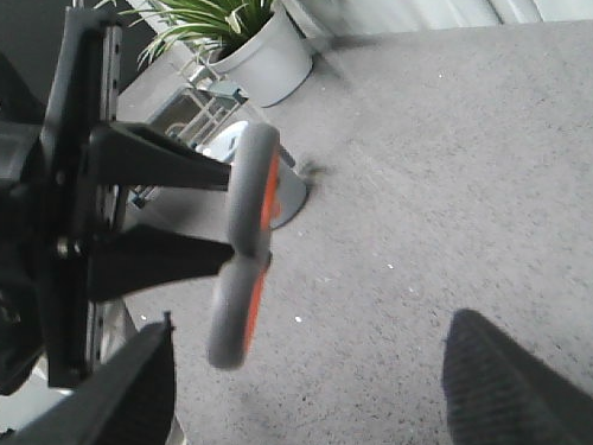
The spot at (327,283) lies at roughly 25.1 inches from the camera.
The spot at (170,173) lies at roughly 9.9 inches from the camera.
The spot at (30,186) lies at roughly 8.8 inches from the camera.
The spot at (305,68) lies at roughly 44.2 inches from the camera.
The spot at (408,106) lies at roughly 31.2 inches from the camera.
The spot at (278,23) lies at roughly 41.6 inches from the camera.
